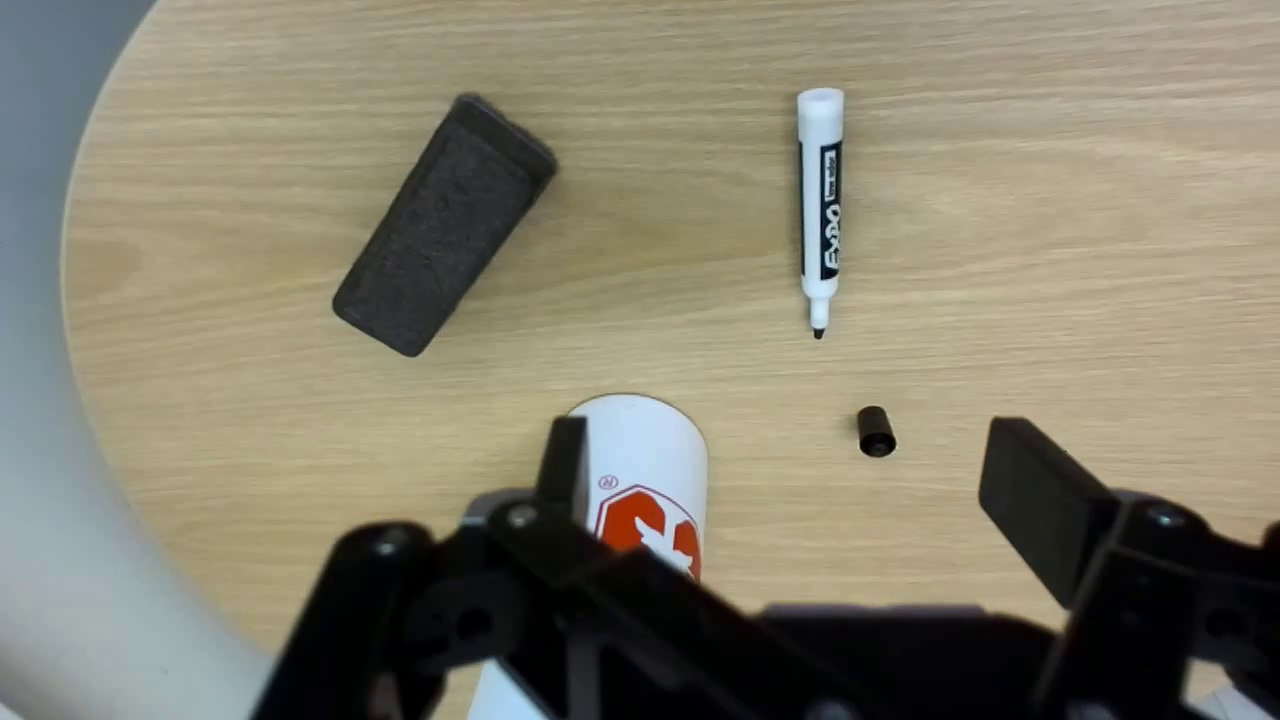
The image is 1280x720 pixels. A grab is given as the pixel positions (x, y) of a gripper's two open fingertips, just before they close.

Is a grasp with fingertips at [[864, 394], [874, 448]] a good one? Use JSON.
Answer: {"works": true}

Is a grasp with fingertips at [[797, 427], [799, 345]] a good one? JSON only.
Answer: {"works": false, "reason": "misses"}

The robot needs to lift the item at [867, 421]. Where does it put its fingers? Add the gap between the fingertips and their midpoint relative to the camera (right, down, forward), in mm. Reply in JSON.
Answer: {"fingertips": [[836, 427], [909, 416]], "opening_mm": 38, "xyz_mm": [120, 31, 389]}

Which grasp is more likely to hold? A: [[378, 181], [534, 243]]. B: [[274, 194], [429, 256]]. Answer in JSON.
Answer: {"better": "A", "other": "finger_hits_object"}

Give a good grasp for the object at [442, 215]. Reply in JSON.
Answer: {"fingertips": [[380, 182], [509, 271]]}

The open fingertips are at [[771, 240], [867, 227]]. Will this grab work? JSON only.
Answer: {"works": true}

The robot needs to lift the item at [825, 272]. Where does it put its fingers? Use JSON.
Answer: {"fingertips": [[776, 229], [862, 223]]}

